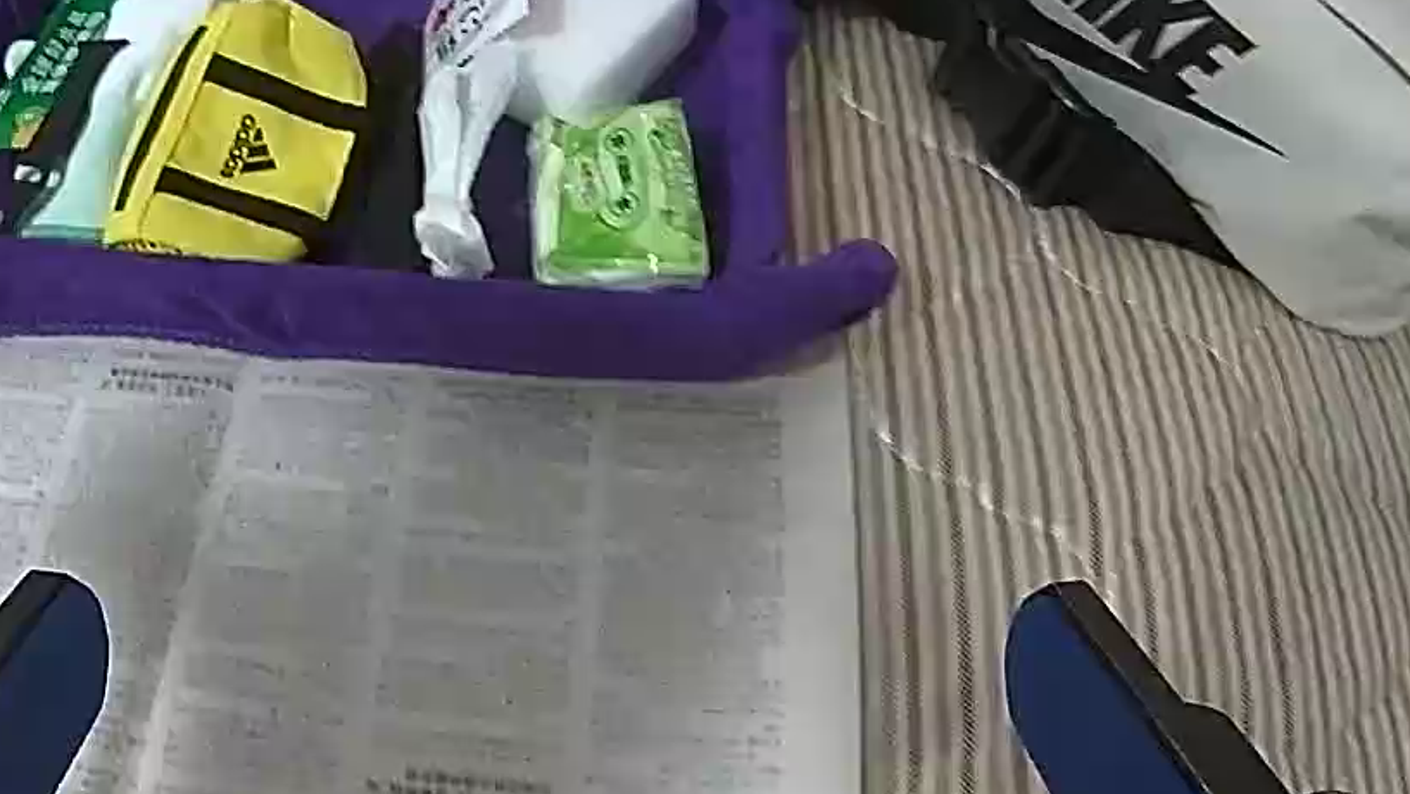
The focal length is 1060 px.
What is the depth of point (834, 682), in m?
0.267
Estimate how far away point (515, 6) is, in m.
0.371
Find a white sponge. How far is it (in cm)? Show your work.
Position in the image: (608, 21)
Endpoints: (530, 6), (659, 80)
Size in the image = √((659 − 530)² + (80 − 6)²) = 149 px
Real size ≈ 5.6 cm
Depth = focal length × real size / size in the image = 1060 × 5.6 / 149 = 39.8 cm
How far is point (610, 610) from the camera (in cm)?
28.6
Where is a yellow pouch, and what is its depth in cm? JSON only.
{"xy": [254, 123], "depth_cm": 36.0}
